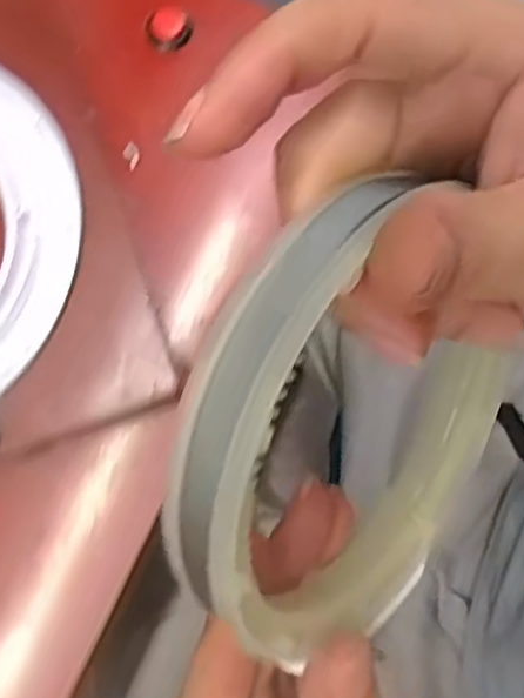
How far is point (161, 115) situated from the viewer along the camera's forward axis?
28.0 cm

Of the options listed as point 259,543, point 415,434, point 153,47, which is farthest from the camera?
point 153,47

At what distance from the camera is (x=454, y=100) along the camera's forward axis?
16.9 cm

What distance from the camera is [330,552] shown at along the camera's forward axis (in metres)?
0.240

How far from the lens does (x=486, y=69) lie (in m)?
0.163

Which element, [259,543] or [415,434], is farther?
[415,434]

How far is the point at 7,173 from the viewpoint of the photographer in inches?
9.45

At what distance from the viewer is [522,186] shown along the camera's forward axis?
0.558 feet

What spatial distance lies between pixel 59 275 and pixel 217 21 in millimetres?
126

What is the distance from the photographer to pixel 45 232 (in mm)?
240

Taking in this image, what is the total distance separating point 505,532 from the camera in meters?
0.460

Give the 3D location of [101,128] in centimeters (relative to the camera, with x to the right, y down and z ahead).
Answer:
(-6.2, -8.4, 27.8)

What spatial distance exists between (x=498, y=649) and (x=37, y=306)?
31.9 cm

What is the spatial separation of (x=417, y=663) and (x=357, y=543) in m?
0.260

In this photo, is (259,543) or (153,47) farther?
(153,47)

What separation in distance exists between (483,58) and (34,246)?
5.84 inches

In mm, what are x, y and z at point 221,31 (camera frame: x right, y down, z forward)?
(-16, -126, 285)

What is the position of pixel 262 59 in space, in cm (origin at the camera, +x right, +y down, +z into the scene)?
(0.0, -5.7, 14.2)

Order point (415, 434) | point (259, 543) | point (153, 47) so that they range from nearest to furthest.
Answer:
1. point (259, 543)
2. point (415, 434)
3. point (153, 47)

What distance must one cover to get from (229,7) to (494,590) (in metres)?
0.339

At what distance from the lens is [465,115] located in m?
0.172

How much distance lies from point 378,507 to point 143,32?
193mm
